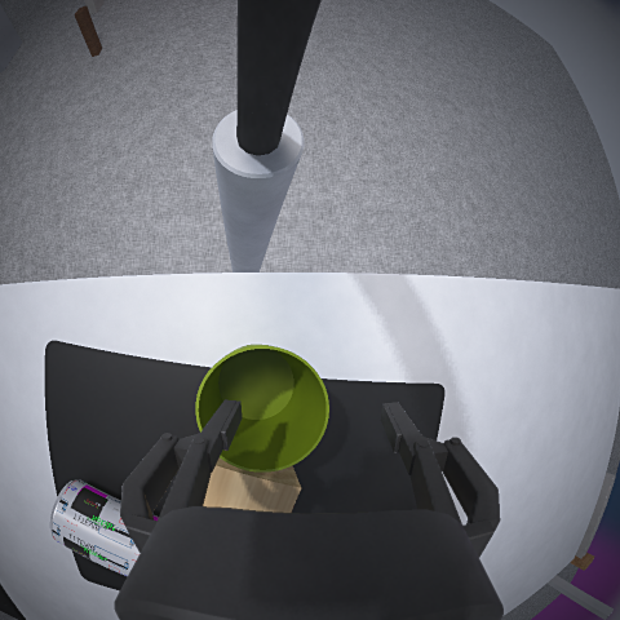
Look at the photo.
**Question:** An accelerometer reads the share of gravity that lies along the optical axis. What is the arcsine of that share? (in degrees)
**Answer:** Approximately 77 deg.

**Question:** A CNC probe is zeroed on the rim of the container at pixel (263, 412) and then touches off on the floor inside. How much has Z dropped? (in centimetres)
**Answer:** Approximately 9 cm.

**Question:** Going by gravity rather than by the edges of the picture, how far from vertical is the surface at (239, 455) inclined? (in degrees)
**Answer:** Approximately 3 deg.

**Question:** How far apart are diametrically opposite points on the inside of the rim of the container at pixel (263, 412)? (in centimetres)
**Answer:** Approximately 8 cm.

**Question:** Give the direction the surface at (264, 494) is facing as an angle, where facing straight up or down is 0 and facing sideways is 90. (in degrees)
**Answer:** Approximately 0 deg.

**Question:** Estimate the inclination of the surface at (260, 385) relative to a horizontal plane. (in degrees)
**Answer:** Approximately 0 deg.

